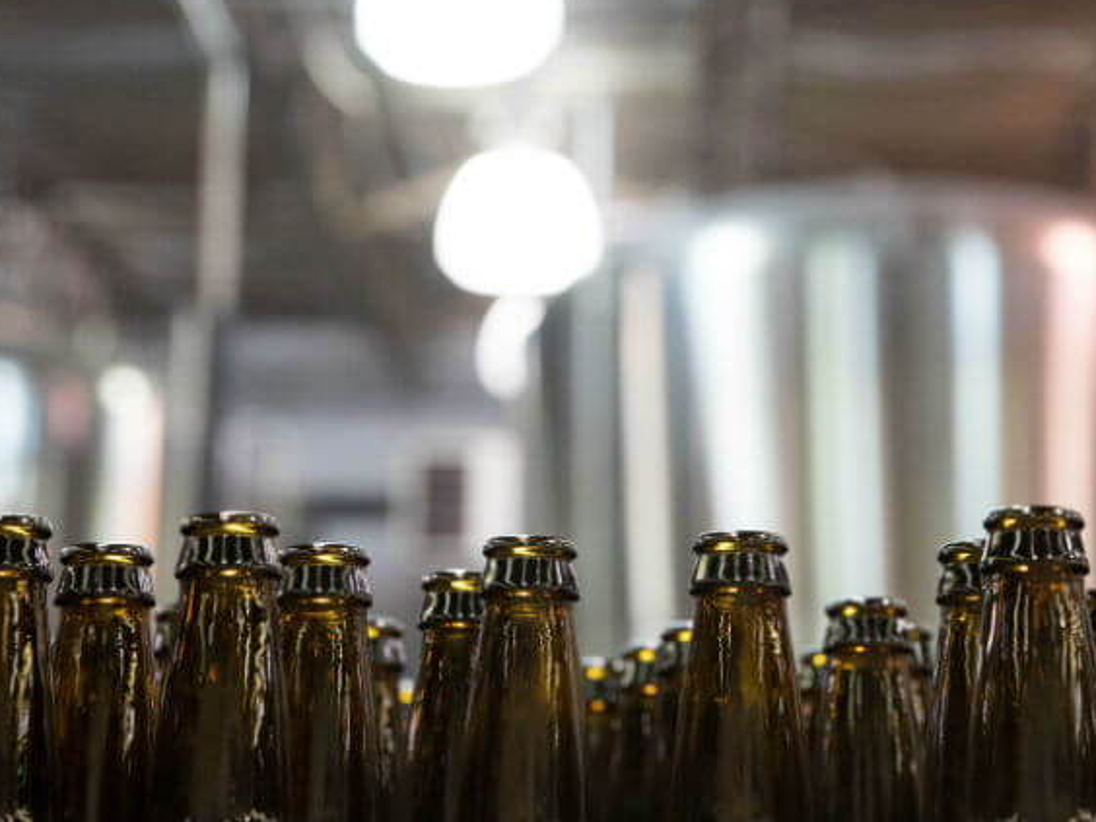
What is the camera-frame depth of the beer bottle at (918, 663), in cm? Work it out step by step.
Opposite edges: (910, 620), (925, 721)
Actual size across the line of sight ≈ 3.0 cm
Size in pixels = √((925 - 910)² + (721 - 620)²) = 102 px
Focal length ≈ 4410 px
Depth = focal length · actual size / size in pixels = 4410 · 3.0 / 102 = 129.7 cm
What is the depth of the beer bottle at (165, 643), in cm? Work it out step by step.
Opposite edges: (168, 605), (162, 682)
Actual size across the line of sight ≈ 2.2 cm
Size in pixels = √((168 - 162)² + (682 - 605)²) = 77 px
Depth = focal length · actual size / size in pixels = 4410 · 2.2 / 77 = 126.0 cm
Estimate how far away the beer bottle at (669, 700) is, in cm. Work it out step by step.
Opposite edges: (682, 621), (659, 760)
Actual size across the line of sight ≈ 4.2 cm
Size in pixels = √((682 - 659)² + (760 - 621)²) = 141 px
Depth = focal length · actual size / size in pixels = 4410 · 4.2 / 141 = 131.4 cm
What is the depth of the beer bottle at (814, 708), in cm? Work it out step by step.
Opposite edges: (813, 651), (817, 765)
Actual size across the line of sight ≈ 3.3 cm
Size in pixels = √((817 - 813)² + (765 - 651)²) = 114 px
Depth = focal length · actual size / size in pixels = 4410 · 3.3 / 114 = 127.7 cm
